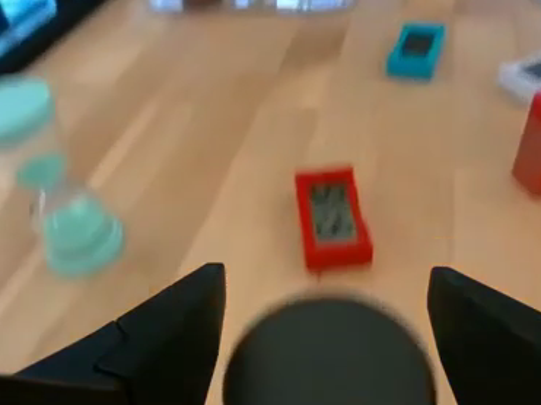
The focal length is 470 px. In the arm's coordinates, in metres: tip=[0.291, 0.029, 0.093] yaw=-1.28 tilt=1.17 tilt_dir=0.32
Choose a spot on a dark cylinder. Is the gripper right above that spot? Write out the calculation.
Dark cylinder: at (330, 388)
Going straight down, the gripper lands at: (325, 285)
Gap right in the picture: about -0.001 m
Gap up in the picture: about -0.025 m
Picture right, in the arm's axes = (cos(yaw), sin(yaw)) = (cos(-1.28), sin(-1.28)) = (0.287, -0.958)
Picture up, in the arm's axes = (-sin(yaw), cos(yaw)) = (0.958, 0.287)
Move = gap right * picture right + gap up * picture up = -0.001 * (0.287, -0.958) + (-0.025) * (0.958, 0.287) = (-0.024, -0.006) m
Target = tip + move = (0.291, 0.029) + (-0.024, -0.006) = (0.267, 0.023) m
Distance to move = sqrt((-0.024)^2 + (-0.006)^2) = 0.025 m
Lined up (within 0.02 m)? 0.025 >= 0.02, so no
